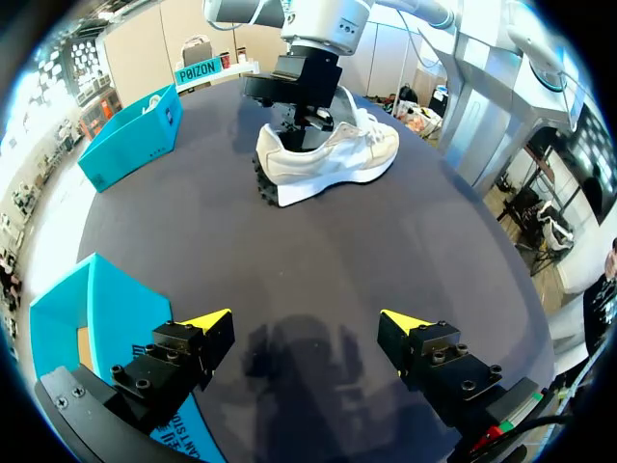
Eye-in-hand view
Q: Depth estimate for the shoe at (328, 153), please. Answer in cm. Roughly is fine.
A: 27 cm.
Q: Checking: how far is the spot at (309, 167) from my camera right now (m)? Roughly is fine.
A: 0.28 m.
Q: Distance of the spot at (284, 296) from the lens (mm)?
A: 243 mm.
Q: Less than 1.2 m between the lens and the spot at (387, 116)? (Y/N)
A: Y.
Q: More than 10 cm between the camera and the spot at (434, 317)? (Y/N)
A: Y.
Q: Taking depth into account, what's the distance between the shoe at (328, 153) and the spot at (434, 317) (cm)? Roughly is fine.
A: 27 cm.
